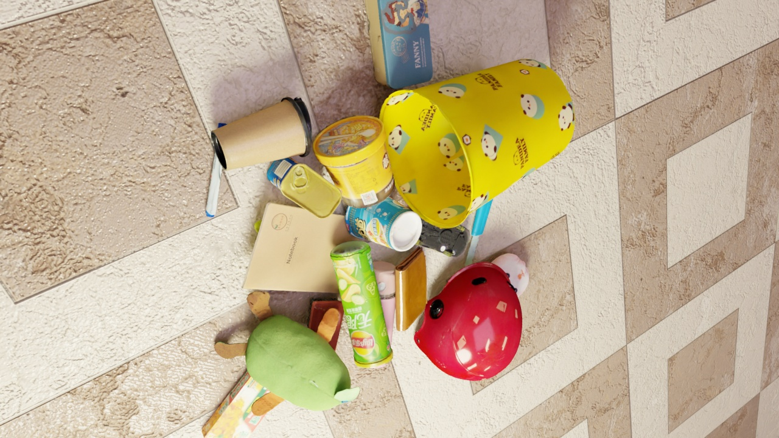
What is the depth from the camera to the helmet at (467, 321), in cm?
110.9
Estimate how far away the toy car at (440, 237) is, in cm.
107.6
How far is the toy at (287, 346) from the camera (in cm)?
94.5
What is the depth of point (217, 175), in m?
0.841
